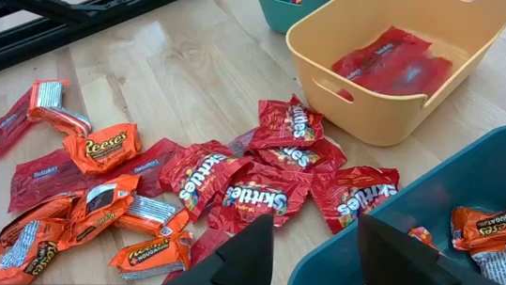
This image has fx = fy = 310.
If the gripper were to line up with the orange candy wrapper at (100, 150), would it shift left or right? Left
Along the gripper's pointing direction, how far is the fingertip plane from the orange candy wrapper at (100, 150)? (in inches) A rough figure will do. 8 in
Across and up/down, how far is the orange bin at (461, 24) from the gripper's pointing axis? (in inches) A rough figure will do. Right by 7 in, up by 4 in
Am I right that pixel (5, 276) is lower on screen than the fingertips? Yes
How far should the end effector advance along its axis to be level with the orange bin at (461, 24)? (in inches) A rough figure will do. 11 in
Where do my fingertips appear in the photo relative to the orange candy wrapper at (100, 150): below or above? Below
